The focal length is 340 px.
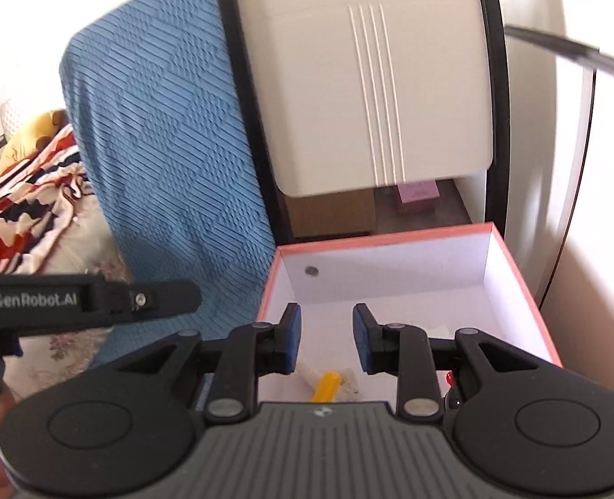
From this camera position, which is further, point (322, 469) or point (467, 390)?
point (467, 390)

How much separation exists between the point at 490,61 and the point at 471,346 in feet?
1.12

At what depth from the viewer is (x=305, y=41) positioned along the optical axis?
29.8cm

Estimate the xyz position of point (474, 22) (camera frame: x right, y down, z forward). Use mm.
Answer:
(174, -239, 258)

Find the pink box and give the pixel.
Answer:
(539,320)

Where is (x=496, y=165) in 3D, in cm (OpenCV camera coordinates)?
(22.6, -9.9, 34.4)

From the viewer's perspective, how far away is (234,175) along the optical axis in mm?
433

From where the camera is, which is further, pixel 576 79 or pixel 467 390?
pixel 576 79

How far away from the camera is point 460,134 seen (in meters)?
0.33

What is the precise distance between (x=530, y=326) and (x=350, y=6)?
0.38m

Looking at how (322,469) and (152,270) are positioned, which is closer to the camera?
(322,469)

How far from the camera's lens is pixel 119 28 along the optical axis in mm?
309

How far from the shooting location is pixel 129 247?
53.5 cm

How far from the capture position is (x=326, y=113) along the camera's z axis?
0.34m

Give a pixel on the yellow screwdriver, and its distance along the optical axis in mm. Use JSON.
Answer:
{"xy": [327, 386], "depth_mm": 330}

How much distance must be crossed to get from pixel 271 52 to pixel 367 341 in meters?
0.32

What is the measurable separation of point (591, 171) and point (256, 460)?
17.90 inches

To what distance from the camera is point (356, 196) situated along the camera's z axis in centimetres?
109.2

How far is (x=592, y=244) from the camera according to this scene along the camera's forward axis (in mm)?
317
